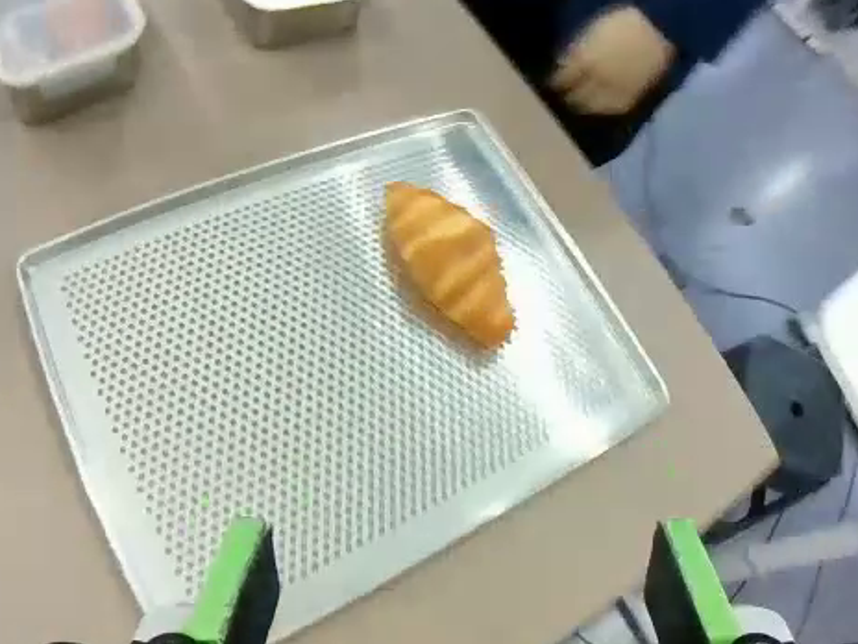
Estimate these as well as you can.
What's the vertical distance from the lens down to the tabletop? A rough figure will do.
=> 43 cm
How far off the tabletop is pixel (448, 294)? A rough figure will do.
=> 3 cm
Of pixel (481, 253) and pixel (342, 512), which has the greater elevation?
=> pixel (481, 253)
